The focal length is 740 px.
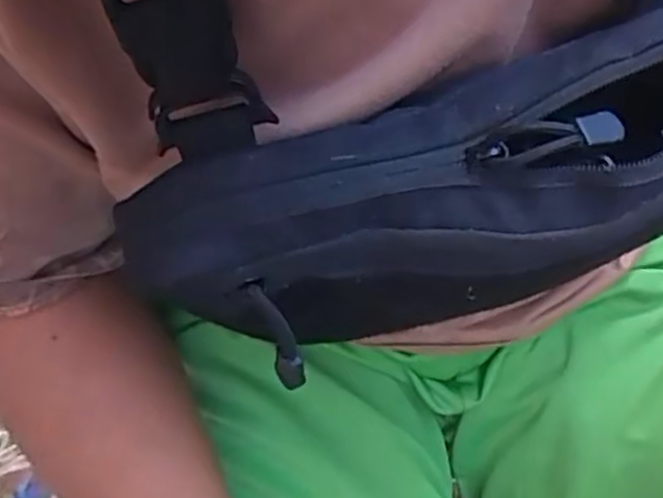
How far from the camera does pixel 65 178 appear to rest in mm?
317

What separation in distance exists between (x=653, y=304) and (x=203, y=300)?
0.306 meters

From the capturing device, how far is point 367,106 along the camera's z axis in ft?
0.853

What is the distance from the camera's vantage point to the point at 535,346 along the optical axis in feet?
1.520

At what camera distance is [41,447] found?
347 millimetres

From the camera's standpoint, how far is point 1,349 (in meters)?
0.351

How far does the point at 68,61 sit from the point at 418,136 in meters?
0.113

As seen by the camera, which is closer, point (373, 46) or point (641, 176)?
point (641, 176)

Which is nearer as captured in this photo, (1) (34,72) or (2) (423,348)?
(1) (34,72)

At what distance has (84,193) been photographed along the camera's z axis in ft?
1.081

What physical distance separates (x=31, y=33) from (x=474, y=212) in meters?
0.145

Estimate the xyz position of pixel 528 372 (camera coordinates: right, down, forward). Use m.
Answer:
(0.126, 0.078, 0.462)

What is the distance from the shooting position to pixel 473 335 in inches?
16.63

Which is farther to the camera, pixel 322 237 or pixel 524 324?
pixel 524 324

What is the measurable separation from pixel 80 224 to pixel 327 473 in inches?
7.13

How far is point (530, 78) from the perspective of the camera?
9.56 inches

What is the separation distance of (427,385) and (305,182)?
0.840 ft

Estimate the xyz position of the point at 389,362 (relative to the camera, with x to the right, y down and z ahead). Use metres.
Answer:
(0.036, 0.069, 0.450)

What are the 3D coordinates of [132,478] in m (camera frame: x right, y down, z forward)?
(-0.090, 0.104, 0.349)

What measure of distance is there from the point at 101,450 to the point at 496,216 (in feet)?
0.712

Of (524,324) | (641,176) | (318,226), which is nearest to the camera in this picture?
(641,176)

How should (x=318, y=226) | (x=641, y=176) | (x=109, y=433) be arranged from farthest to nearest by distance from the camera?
(x=109, y=433), (x=318, y=226), (x=641, y=176)

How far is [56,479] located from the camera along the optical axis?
0.346 meters
